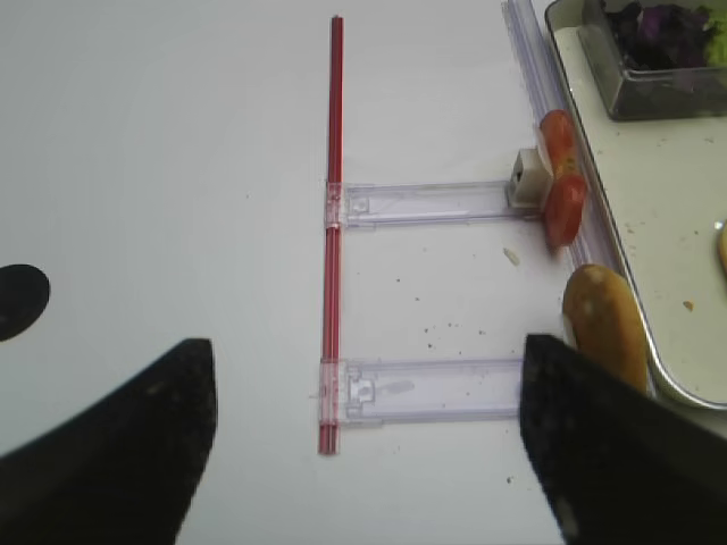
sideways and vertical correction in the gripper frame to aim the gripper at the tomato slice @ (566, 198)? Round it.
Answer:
You'd move 12 cm to the right and 3 cm down.
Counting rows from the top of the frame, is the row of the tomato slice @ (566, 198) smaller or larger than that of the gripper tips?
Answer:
The row number is smaller for the tomato slice @ (566, 198).
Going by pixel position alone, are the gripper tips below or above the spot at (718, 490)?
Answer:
The gripper tips appear above the spot at (718, 490) in the photo.
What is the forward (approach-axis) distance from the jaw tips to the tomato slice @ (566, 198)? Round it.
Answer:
The tomato slice @ (566, 198): 22 cm.
